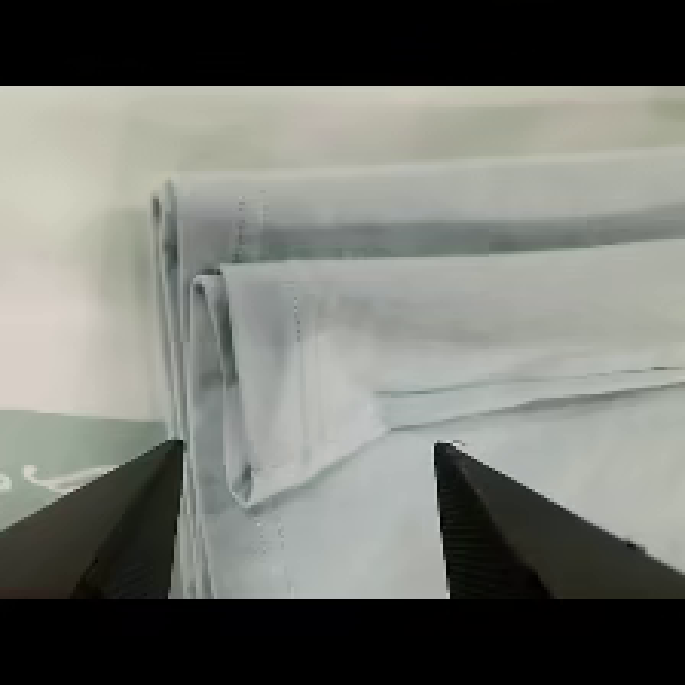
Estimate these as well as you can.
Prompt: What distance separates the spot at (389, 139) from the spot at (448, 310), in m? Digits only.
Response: 0.054

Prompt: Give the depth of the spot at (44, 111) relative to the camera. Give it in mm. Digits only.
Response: 176

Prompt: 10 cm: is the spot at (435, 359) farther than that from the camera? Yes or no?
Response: Yes

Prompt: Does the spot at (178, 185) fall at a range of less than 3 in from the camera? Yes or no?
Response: No

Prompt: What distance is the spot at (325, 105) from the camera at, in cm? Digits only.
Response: 19.8

